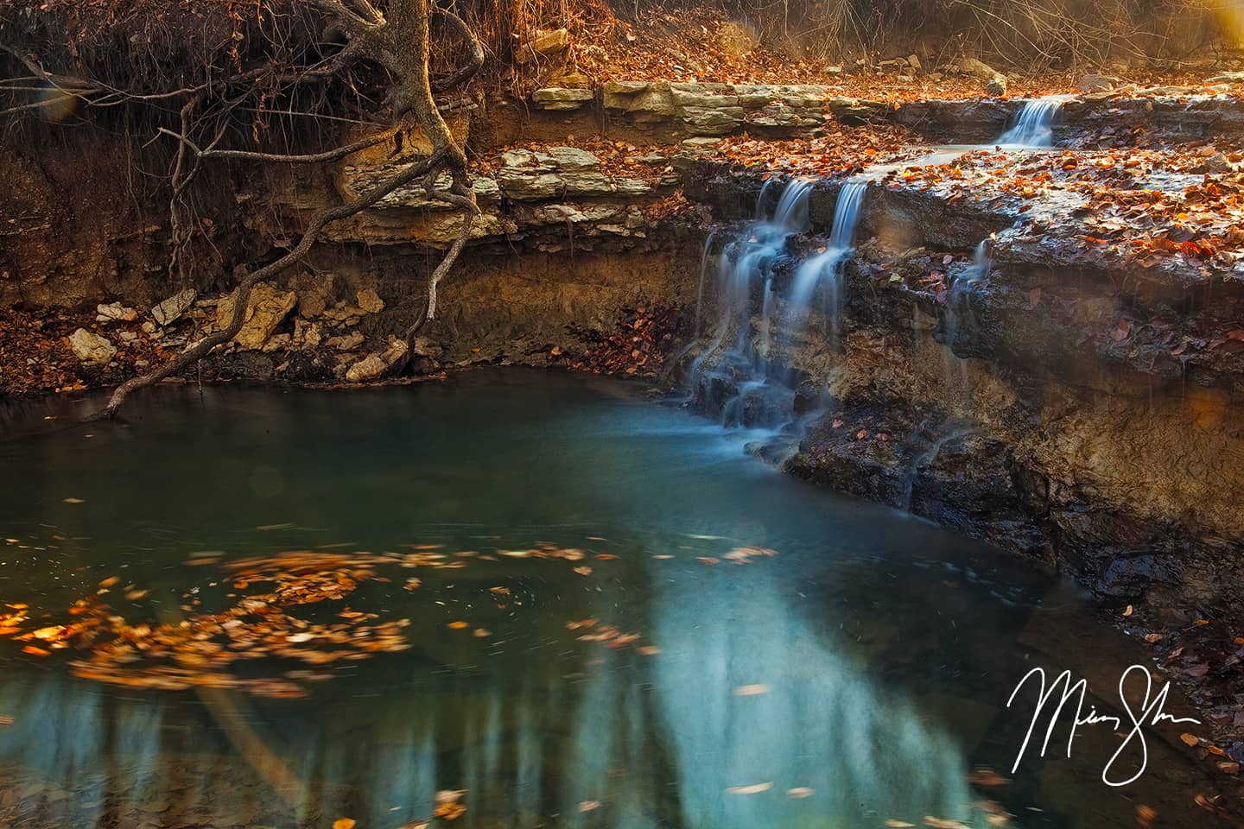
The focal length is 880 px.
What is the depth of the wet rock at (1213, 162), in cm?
778.1
